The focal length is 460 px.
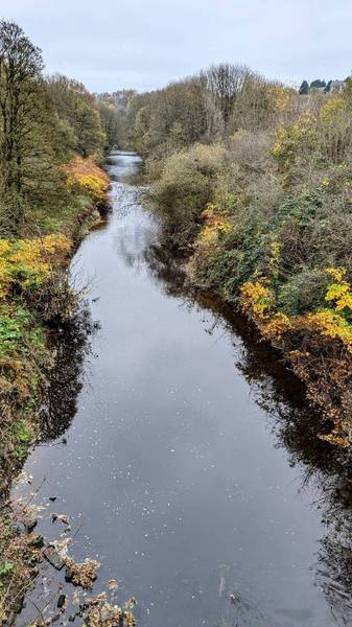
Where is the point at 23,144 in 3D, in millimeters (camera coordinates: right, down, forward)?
(-6896, -7628, 20703)

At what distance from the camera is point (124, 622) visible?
7383mm

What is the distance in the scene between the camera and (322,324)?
1298cm

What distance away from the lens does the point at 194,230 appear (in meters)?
26.7

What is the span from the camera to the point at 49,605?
24.7ft

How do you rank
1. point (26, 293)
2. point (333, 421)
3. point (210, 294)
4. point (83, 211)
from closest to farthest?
point (333, 421) < point (26, 293) < point (210, 294) < point (83, 211)

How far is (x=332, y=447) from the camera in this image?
37.4 feet

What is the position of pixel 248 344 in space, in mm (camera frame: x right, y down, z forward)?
(2627, 1123, 16688)

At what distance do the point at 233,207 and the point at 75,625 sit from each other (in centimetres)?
1922

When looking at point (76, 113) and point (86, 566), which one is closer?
point (86, 566)

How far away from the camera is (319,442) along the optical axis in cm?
1162

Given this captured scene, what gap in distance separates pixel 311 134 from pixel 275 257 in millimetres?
9204

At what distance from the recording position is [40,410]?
40.6ft

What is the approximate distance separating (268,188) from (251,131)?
14.4 metres

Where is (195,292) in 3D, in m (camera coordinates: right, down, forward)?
(0.92, -1.00, 21.33)

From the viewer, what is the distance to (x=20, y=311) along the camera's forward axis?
1470 cm

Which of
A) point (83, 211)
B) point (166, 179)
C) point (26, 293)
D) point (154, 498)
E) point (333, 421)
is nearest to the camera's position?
point (154, 498)

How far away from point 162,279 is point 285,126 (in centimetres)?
1127

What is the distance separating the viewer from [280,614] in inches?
300

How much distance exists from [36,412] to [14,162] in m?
12.9

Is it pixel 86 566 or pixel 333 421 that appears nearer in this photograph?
pixel 86 566

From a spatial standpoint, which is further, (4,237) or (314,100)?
(314,100)

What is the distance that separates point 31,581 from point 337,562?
5.54 meters
